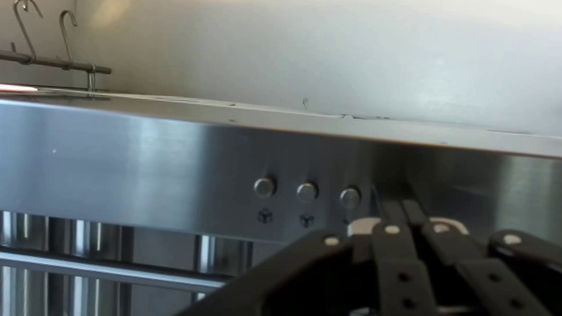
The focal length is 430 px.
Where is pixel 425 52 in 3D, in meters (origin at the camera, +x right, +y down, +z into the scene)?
(0.217, -0.158, 0.629)

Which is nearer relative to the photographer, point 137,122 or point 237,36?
point 137,122

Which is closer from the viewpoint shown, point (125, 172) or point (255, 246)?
point (125, 172)

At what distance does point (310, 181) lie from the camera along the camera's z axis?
0.18m

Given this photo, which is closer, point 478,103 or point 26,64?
point 26,64

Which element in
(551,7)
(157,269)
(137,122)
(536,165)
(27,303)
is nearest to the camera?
(536,165)

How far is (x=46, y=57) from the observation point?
0.56 meters

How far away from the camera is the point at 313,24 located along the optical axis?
65.2 centimetres

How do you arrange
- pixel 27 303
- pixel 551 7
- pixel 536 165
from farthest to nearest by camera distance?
1. pixel 551 7
2. pixel 27 303
3. pixel 536 165

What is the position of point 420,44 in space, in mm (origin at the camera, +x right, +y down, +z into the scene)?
(209, -171, 630)

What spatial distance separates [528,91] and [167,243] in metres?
0.58

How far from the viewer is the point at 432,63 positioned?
2.062 feet

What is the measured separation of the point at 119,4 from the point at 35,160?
57.2cm

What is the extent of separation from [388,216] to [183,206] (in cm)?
9.4

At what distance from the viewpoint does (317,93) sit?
65.6 cm

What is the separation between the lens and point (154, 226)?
19.3 centimetres

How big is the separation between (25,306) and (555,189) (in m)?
0.27

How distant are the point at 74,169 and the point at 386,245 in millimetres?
143

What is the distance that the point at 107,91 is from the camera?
69.8cm

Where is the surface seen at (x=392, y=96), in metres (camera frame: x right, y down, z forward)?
(0.169, -0.094, 0.639)

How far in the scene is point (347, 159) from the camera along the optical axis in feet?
0.56

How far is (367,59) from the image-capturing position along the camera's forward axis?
0.64m

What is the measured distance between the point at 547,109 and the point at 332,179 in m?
0.57
